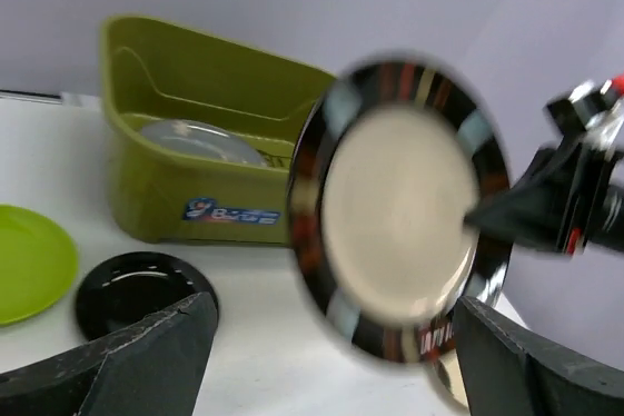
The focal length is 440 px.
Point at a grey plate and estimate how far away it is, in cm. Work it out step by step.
Position in the image: (196, 139)
Edge pixels: (142, 129), (253, 149)
Size in the image = √((253 - 142)² + (149 - 129)²) = 113 px
Physical size ≈ 16.4 cm
Depth = focal length × physical size / size in the image = 440 × 16.4 / 113 = 63.9 cm
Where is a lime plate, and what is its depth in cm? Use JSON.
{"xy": [38, 251], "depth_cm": 47.3}
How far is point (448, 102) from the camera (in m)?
0.337
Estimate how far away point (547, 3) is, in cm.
80.6
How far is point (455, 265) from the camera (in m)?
0.346
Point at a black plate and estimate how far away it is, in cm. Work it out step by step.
Position in the image: (131, 285)
Edge pixels: (74, 305), (202, 273)
Size in the image = √((202 - 74)² + (305 - 273)²) = 132 px
Physical size ≈ 14.0 cm
Depth = focal length × physical size / size in the image = 440 × 14.0 / 132 = 46.7 cm
